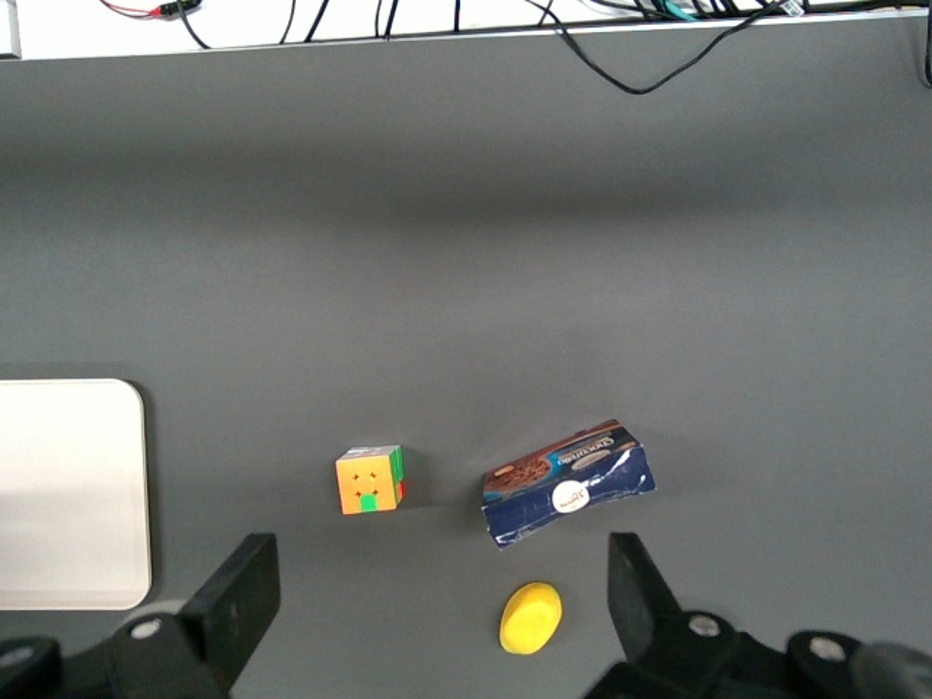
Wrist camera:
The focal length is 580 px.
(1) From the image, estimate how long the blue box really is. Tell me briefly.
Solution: 6.2 inches, roughly.
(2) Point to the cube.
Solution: <372, 482>
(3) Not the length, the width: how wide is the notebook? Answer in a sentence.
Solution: This photo doesn't show any notebook.
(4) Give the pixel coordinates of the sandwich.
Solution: I can't find the sandwich in this picture.
